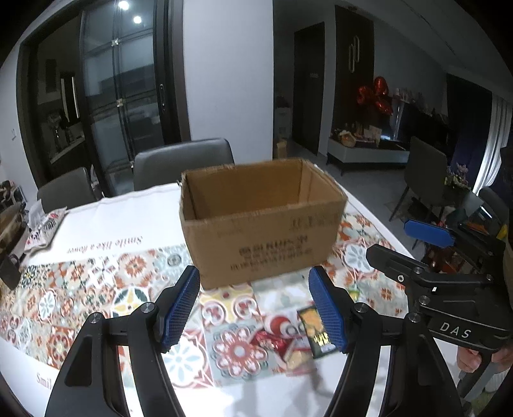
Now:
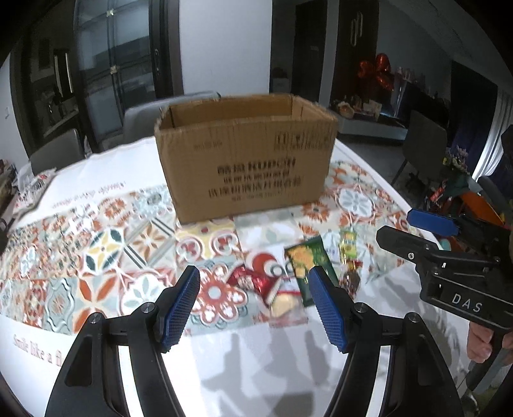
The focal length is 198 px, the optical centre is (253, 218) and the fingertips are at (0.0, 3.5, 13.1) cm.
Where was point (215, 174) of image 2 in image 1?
[237, 254]
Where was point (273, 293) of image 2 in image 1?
[289, 351]
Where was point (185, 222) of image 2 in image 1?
[208, 288]
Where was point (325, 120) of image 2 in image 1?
[335, 198]
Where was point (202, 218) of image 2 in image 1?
[223, 284]
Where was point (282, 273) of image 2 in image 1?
[295, 332]
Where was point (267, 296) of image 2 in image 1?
[284, 355]
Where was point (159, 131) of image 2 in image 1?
[184, 219]
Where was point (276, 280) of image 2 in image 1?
[291, 341]
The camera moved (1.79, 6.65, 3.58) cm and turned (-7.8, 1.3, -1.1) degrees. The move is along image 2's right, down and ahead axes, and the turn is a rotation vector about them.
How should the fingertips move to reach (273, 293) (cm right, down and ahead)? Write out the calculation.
Match in image 1: (289, 351)
Lens distortion: too large to triangulate
Estimated depth ≈ 20.3 cm
Right of the camera ≈ 2.1 cm
Down from the camera ≈ 8.2 cm
From the fingertips = (right, down, depth) - fingertips = (2.1, 8.2, 20.3) - (0.0, 3.5, 13.1) = (2.1, 4.7, 7.2) cm
If I closed now, would that point be between the fingertips? no
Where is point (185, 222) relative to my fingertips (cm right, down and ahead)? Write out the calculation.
Match in image 1: (208, 288)
Lens distortion: too large to triangulate
Estimated depth ≈ 28.6 cm
Right of the camera ≈ -10.4 cm
Down from the camera ≈ 0.7 cm
From the fingertips = (right, down, depth) - fingertips = (-10.4, 0.7, 28.6) - (0.0, 3.5, 13.1) = (-10.4, -2.8, 15.5) cm
If I closed now, would that point be between the fingertips? no
